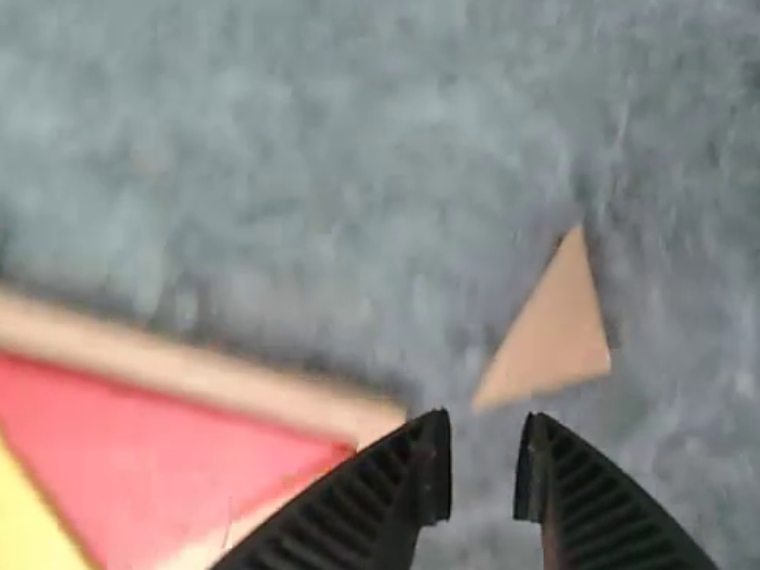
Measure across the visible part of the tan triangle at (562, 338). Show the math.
Real size ≈ 2.5 cm
Opposite edges: (520, 313), (610, 366)
Apparent size = √((610 - 520)² + (366 - 313)²) = 104 px
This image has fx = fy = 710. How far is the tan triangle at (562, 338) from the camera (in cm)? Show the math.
Distance from the camera = focal length · real size / apparent size = 710 · 2.5 / 104 = 17.1 cm
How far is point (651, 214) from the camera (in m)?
0.167
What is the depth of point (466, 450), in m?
0.180
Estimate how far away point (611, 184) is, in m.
0.166
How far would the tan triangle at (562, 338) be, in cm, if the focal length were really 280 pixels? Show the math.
Distance from the camera = focal length · real size / apparent size = 280 · 2.5 / 104 = 6.7 cm
